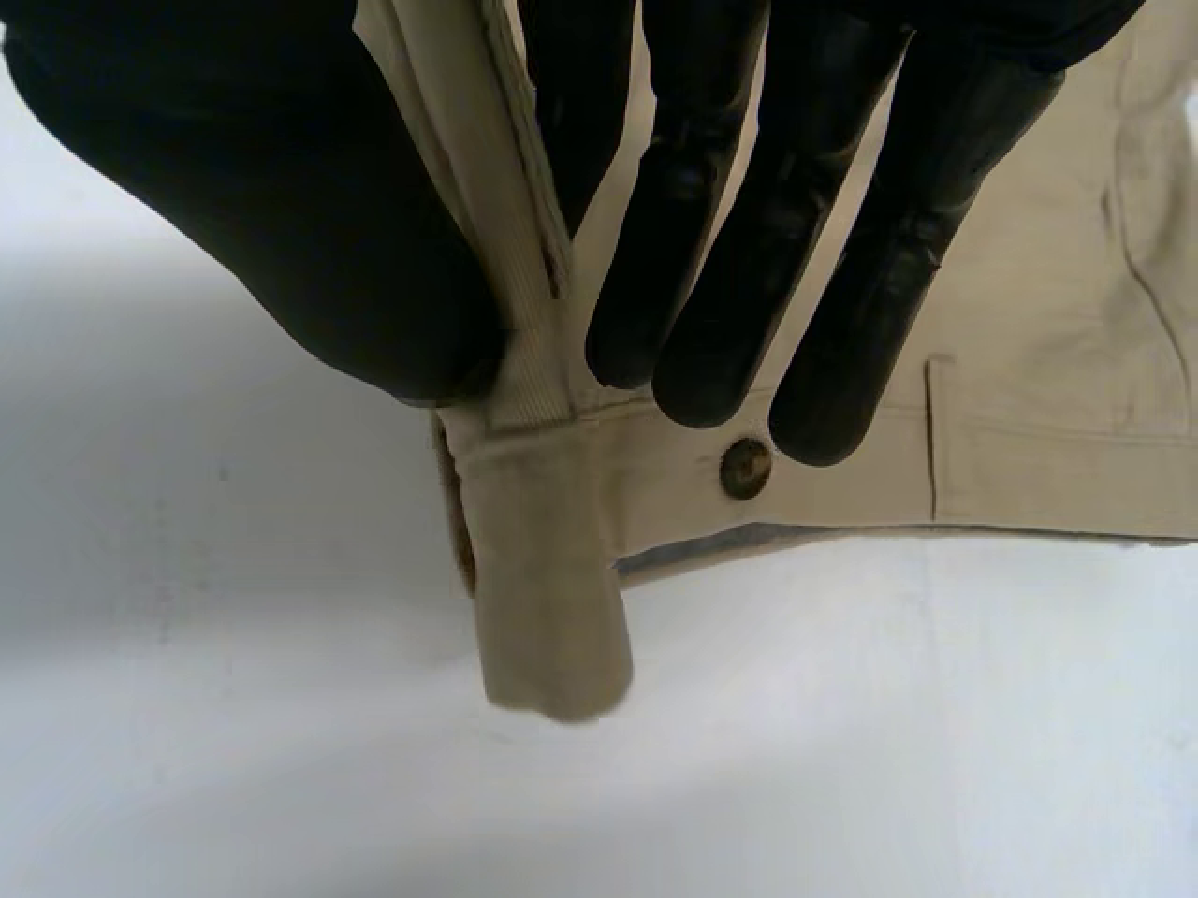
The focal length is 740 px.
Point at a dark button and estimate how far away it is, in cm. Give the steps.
Location: (745, 466)
Opposite edges: (731, 497), (759, 441)
Size in the image = √((759 - 731)² + (497 - 441)²) = 63 px
Actual size ≈ 1.9 cm
Depth = focal length × actual size / size in the image = 740 × 1.9 / 63 = 22.3 cm
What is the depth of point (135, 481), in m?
0.168
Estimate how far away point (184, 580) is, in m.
0.170
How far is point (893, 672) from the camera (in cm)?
25.7
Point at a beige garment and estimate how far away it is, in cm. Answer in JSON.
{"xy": [1037, 412], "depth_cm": 27.9}
